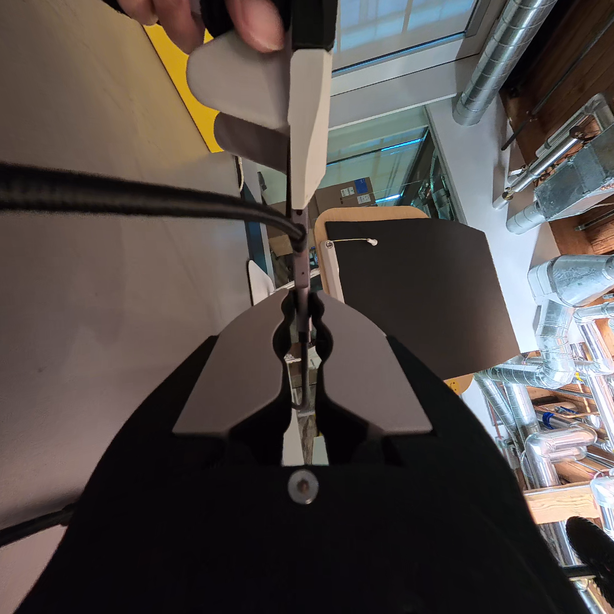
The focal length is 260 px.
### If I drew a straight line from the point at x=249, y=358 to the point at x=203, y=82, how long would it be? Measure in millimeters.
approximately 110 millimetres

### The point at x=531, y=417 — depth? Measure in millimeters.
approximately 2884 millimetres

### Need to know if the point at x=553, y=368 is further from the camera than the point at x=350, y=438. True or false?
true

